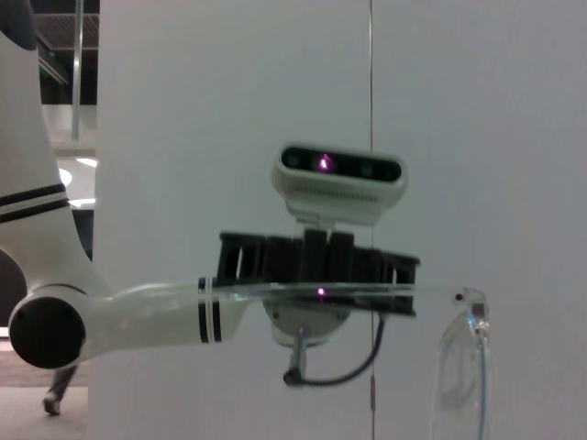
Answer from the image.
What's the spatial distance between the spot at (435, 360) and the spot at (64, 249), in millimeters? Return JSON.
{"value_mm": 502}
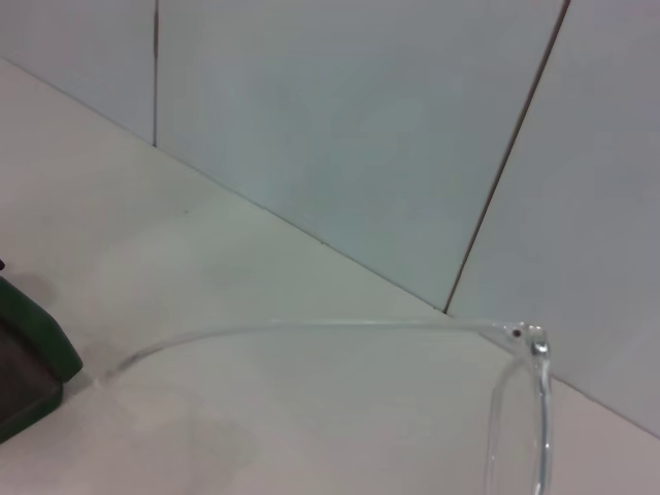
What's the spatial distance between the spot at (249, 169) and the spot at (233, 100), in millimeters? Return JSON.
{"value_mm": 78}
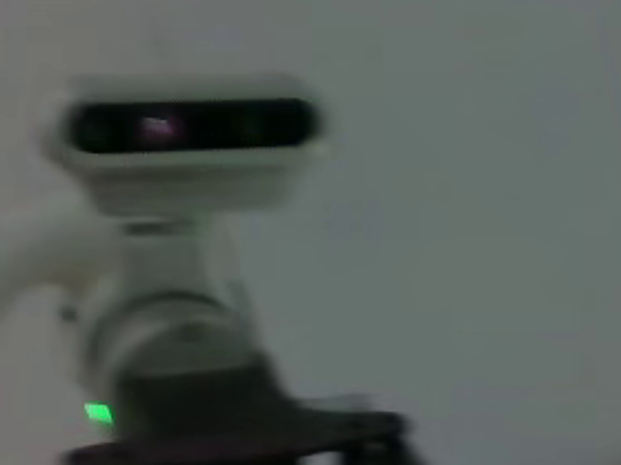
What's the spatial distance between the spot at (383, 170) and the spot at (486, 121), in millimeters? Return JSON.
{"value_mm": 77}
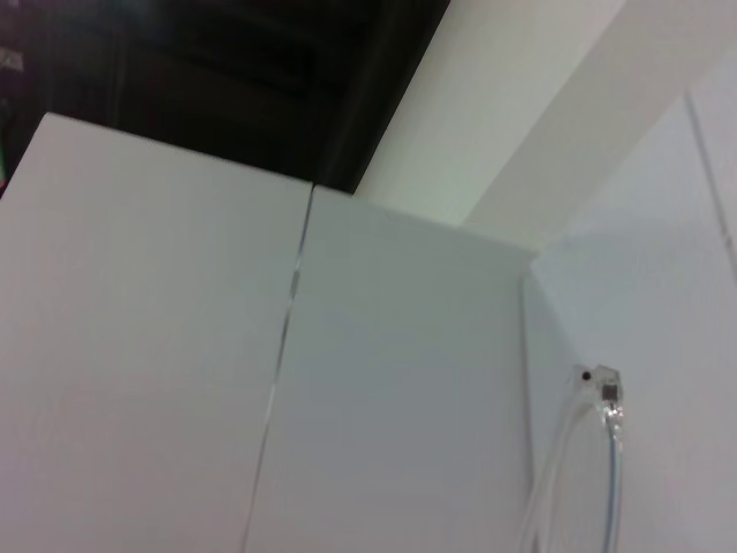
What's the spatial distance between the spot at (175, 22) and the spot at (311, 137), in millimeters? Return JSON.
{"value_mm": 692}
